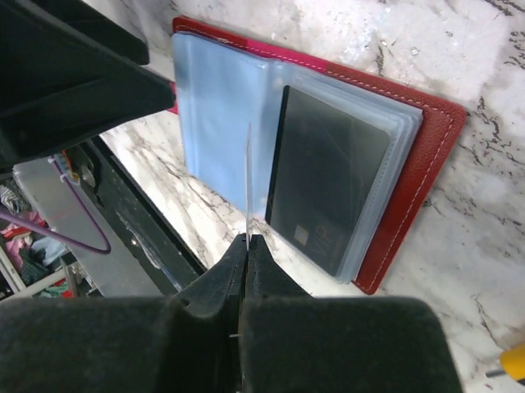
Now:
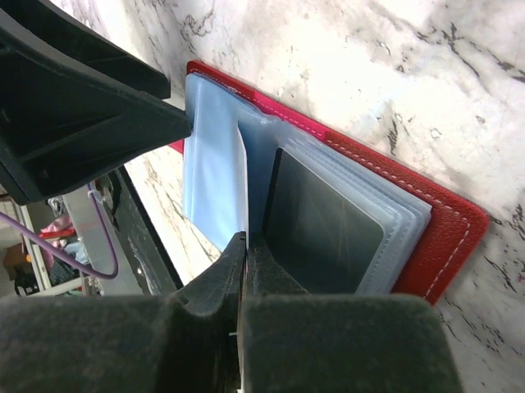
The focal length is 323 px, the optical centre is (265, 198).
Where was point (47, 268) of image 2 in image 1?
[16, 269]
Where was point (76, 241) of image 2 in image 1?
[45, 235]
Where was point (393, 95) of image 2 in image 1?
[377, 24]
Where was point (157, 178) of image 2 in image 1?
[144, 145]
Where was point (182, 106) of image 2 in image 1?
[168, 68]
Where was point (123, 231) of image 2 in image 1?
[109, 207]
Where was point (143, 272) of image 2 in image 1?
[138, 242]
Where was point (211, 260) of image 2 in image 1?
[214, 211]
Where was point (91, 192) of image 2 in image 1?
[64, 176]
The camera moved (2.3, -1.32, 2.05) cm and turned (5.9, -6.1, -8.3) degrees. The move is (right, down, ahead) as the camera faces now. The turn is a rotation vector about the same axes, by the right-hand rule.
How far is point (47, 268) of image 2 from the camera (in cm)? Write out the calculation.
Same point in image 1: (16, 269)
Lens distortion: small
Without the rotation = (16, 269) rotated by (-5.9, 6.1, 8.3) degrees = (53, 265)
Disparity in x = 53 - 47 = 6 px, too small to triangulate
Estimated depth ≈ 186.6 cm
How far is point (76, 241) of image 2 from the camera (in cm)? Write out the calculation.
Same point in image 1: (45, 235)
Lens distortion: small
Without the rotation = (45, 235) rotated by (-5.9, 6.1, 8.3) degrees = (85, 237)
Disparity in x = 85 - 76 = 9 px, too small to triangulate
Estimated depth ≈ 198.1 cm
